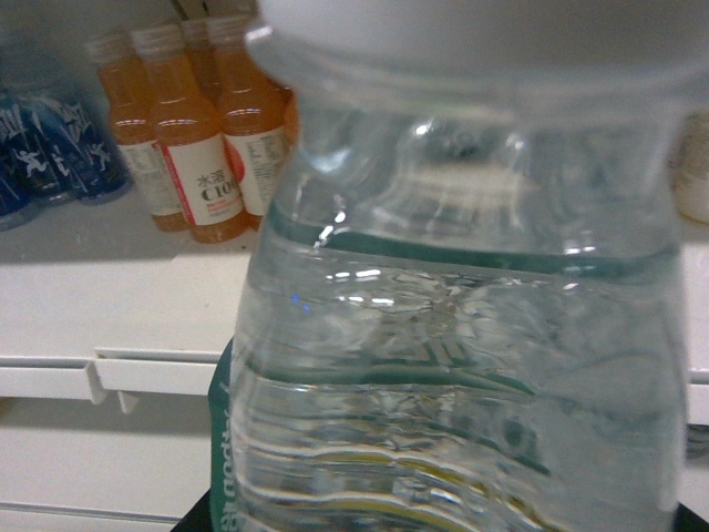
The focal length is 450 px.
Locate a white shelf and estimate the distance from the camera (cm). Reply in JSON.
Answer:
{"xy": [122, 300], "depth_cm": 40.4}

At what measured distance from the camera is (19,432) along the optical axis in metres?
0.679

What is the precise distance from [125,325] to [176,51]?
23.4 cm

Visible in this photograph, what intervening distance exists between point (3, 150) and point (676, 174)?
0.755 meters

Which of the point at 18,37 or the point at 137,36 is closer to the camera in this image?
the point at 137,36

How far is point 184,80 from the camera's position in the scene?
0.383m

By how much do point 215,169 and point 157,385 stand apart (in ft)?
0.658

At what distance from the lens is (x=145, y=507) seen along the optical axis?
0.557 m

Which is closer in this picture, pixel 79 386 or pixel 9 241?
pixel 79 386

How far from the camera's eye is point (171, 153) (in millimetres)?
398

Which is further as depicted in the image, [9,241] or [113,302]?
[9,241]

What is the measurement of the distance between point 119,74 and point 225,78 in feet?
0.373

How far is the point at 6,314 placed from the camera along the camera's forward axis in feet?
1.350

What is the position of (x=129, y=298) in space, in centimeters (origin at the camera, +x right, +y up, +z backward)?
(-21.5, -2.0, -40.6)

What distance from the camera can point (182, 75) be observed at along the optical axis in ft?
1.249

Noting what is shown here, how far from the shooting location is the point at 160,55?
1.207ft

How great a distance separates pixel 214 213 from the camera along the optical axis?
433 mm

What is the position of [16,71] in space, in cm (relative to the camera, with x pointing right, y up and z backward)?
(-39.6, 23.5, -50.3)
